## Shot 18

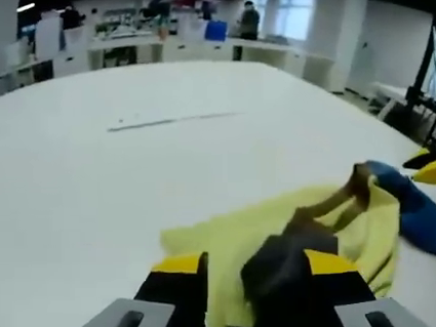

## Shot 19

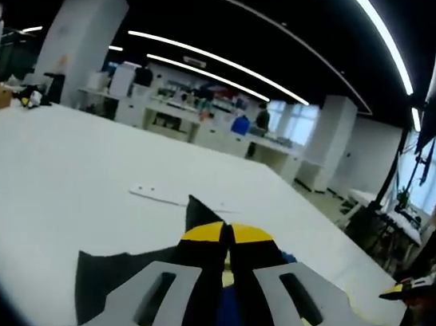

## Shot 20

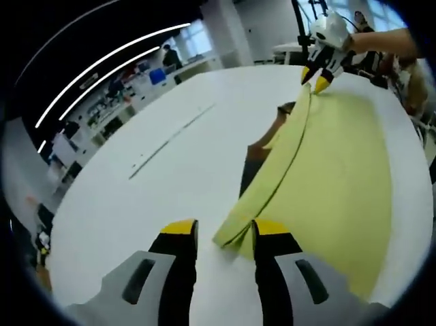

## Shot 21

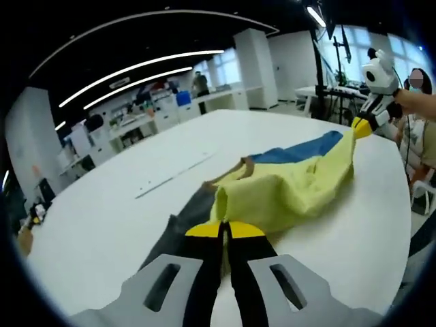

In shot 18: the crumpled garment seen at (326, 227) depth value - 19.2 cm.
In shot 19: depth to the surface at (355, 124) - 345.5 cm.
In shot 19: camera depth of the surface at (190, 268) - 6.5 cm.
